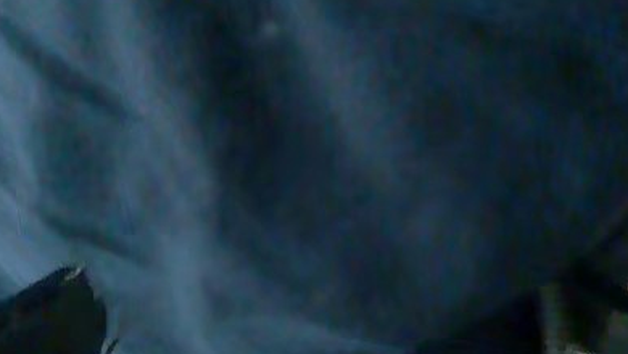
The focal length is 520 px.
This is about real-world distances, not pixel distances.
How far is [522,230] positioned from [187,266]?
8.3 centimetres

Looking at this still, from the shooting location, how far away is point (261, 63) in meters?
0.114

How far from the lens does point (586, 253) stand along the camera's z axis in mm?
98

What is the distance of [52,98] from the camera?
148mm

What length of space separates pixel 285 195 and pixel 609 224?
0.066m

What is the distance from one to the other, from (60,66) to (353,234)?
3.66 inches

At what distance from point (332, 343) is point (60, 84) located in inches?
3.98

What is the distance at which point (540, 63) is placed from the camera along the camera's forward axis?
0.091m

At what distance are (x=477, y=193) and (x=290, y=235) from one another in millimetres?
43

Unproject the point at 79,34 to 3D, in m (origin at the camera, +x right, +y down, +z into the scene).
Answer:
(-0.060, -0.036, 0.137)

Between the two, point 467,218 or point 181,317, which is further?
point 181,317

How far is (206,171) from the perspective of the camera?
0.412ft

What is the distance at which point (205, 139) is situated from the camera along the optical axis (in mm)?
123

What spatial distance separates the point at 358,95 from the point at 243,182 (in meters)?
0.035

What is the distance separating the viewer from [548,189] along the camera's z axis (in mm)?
96

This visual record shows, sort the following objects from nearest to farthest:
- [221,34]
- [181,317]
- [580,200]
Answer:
[580,200] < [221,34] < [181,317]

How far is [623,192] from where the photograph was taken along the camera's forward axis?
0.093 m

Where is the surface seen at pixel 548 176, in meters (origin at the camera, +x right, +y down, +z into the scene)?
(0.043, 0.000, 0.096)

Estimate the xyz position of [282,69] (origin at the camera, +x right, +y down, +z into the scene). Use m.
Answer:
(-0.007, -0.022, 0.112)

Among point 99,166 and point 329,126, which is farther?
point 99,166

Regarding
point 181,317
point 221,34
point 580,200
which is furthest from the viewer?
point 181,317

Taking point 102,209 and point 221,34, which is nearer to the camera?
point 221,34

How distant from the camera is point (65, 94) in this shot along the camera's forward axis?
14.5 cm
